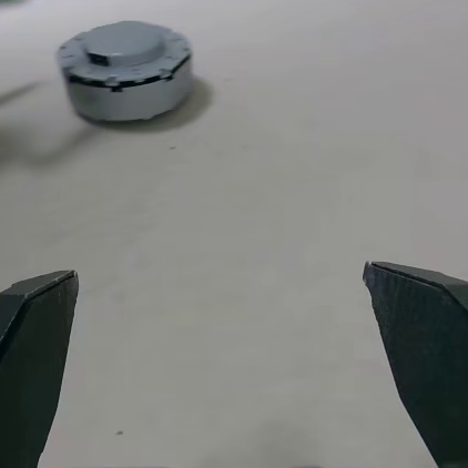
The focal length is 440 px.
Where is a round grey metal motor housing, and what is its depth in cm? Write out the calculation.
Pixel: (125, 68)
Endpoints: (63, 74), (190, 67)
Apparent size = √((190 - 63)² + (74 - 67)²) = 127 px
Actual size ≈ 8.2 cm
Distance from the camera = focal length · actual size / apparent size = 440 · 8.2 / 127 = 28.4 cm
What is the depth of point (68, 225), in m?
0.23
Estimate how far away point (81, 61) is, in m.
0.28
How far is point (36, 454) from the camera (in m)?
0.07
